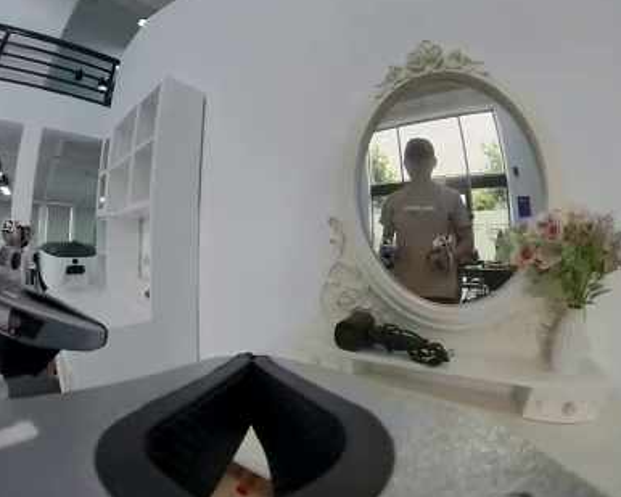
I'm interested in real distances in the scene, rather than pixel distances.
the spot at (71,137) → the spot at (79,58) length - 109.2 cm
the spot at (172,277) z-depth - 93.1 cm
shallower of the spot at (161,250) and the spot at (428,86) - The spot at (428,86)
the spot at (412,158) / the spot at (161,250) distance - 95.0 cm
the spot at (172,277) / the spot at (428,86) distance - 112.7 cm
